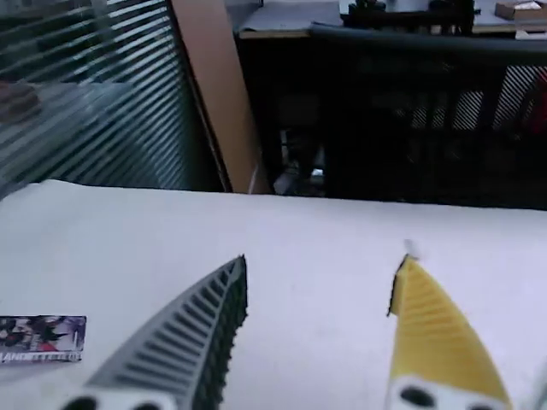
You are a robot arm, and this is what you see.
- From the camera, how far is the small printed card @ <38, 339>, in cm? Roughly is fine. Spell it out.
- Thirty-five centimetres.
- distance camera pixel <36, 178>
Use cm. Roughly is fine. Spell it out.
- Sixty-five centimetres.
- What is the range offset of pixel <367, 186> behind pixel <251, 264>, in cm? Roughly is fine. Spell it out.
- Twenty-three centimetres.
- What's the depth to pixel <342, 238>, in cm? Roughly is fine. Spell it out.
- Forty-eight centimetres.
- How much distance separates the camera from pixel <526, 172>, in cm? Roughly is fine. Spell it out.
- Fifty-nine centimetres.
